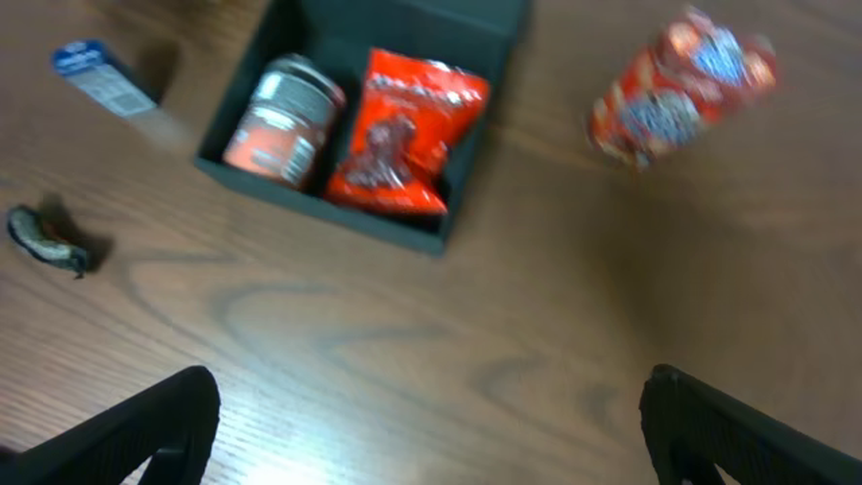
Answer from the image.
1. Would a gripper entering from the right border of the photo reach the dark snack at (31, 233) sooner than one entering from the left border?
No
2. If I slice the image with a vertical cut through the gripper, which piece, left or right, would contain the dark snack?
Left
